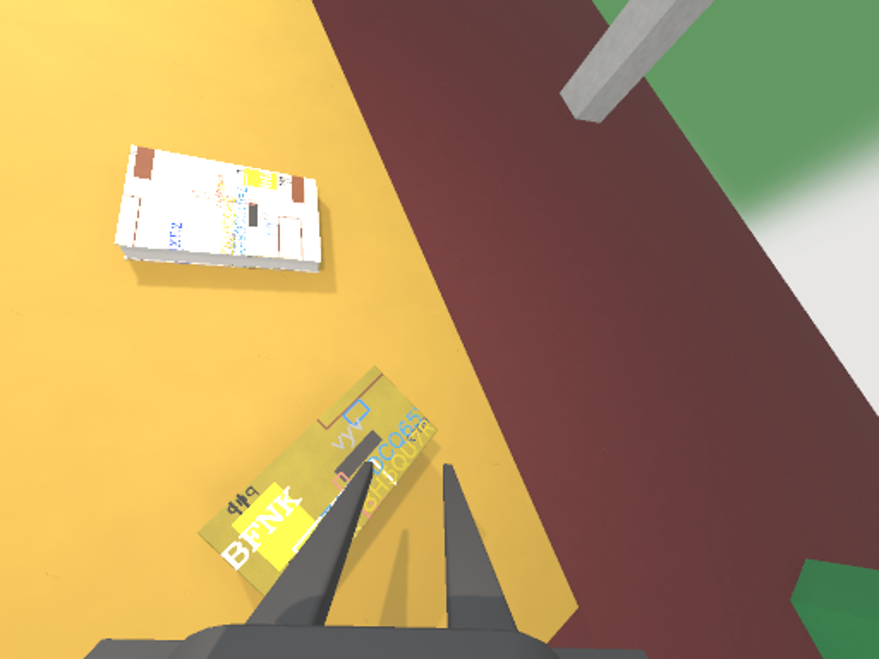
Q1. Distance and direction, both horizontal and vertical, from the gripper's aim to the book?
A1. Left: 21.6 centimeters, then up: 15.6 centimeters

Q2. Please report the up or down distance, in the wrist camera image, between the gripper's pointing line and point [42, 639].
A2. Down: 14.7 centimeters

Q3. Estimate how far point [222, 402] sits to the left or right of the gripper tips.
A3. Left: 18.6 centimeters

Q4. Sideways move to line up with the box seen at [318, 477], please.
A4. Left: 7.7 centimeters

